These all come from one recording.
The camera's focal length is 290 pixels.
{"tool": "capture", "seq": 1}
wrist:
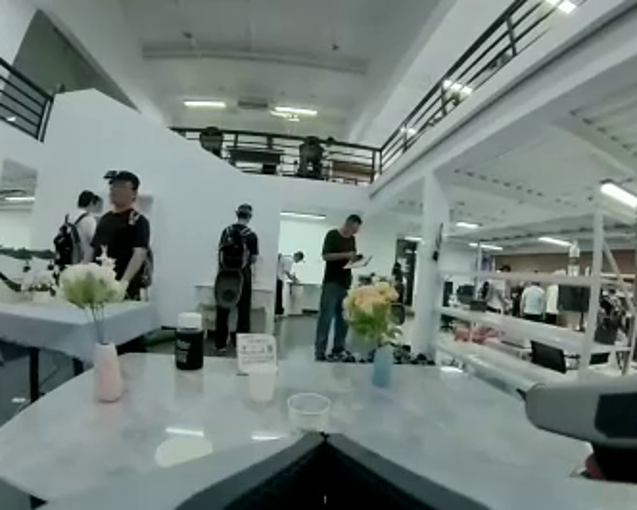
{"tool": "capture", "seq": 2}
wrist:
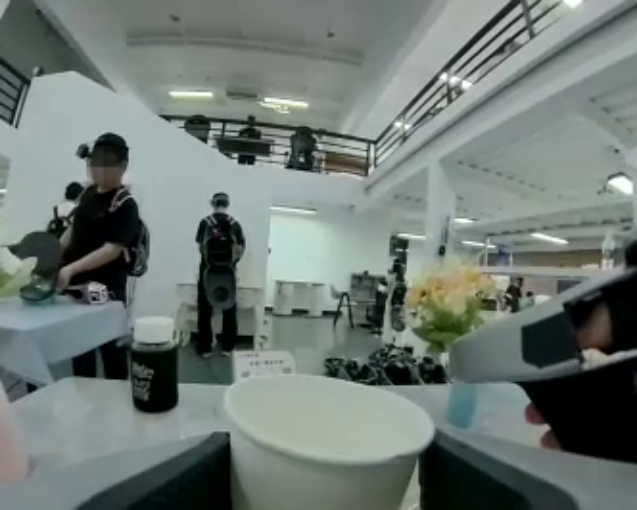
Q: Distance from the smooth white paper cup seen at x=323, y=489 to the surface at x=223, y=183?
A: Approx. 3.74 m
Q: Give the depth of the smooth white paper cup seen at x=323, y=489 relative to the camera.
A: Approx. 0.07 m
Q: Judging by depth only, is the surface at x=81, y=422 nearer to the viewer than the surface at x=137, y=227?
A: Yep
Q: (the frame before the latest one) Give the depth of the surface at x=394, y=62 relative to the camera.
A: Approx. 4.76 m
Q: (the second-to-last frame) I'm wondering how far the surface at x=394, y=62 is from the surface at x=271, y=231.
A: Approx. 3.84 m
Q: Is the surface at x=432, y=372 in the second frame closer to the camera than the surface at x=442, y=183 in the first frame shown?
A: Yep
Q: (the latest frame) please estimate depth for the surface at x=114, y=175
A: Approx. 1.33 m
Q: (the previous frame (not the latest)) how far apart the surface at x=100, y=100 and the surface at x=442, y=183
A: Approx. 4.87 m
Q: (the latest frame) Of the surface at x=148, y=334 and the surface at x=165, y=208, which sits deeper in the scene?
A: The surface at x=165, y=208
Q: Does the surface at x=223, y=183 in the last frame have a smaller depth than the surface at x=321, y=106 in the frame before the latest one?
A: Yep
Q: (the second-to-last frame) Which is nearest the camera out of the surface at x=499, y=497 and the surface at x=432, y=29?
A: The surface at x=499, y=497
